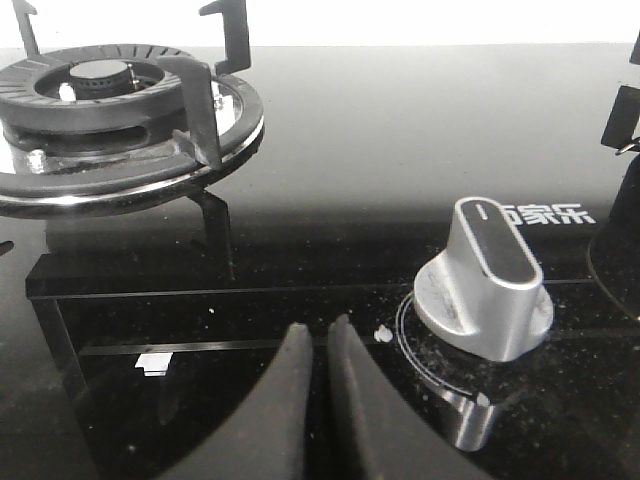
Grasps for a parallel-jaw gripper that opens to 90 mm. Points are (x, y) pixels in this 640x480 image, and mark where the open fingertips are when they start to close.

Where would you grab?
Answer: [[380, 289], [588, 342]]

